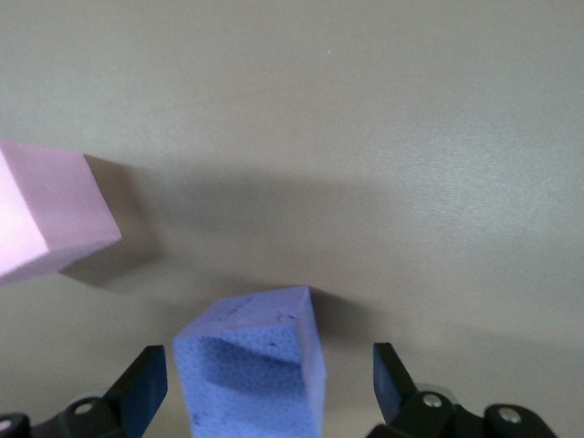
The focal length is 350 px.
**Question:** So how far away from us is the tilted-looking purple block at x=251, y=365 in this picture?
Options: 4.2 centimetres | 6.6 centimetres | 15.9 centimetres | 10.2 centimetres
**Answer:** 15.9 centimetres

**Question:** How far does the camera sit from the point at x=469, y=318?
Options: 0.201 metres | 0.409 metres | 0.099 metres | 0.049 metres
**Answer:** 0.201 metres

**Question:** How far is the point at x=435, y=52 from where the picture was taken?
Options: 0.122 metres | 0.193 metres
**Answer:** 0.193 metres

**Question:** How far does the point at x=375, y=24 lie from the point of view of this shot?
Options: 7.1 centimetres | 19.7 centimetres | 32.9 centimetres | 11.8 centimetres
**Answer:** 19.7 centimetres

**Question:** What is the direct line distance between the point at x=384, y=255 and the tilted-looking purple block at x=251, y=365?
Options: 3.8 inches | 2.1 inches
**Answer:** 3.8 inches

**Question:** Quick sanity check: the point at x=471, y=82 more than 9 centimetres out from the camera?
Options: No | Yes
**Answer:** Yes

